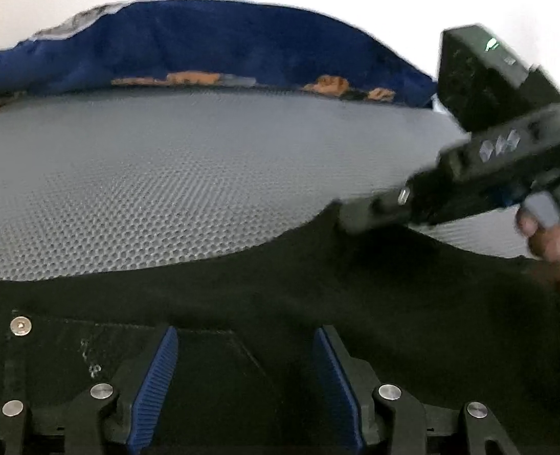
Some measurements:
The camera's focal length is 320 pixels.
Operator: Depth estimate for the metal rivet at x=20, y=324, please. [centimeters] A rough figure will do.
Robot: 10 cm
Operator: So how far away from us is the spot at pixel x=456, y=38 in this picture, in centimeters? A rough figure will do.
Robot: 14 cm
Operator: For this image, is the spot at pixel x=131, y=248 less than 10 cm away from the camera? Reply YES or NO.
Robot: NO
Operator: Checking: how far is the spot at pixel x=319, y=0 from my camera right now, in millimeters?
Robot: 393 mm
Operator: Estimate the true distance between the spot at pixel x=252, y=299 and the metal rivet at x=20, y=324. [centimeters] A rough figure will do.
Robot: 12 cm
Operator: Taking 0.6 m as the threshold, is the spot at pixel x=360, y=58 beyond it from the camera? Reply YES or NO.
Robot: NO
